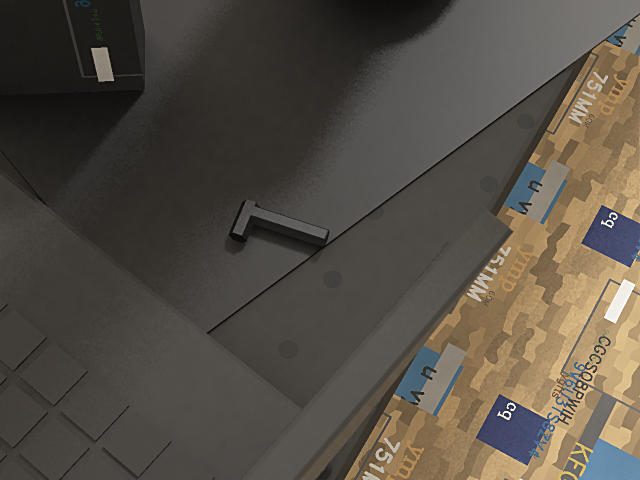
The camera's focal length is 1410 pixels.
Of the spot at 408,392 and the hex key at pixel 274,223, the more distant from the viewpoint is the spot at 408,392.
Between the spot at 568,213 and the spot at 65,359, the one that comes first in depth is the spot at 65,359.
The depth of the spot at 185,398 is 47cm.
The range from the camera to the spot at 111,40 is 50cm.
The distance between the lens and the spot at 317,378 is 49cm.
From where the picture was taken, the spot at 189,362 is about 48cm away.
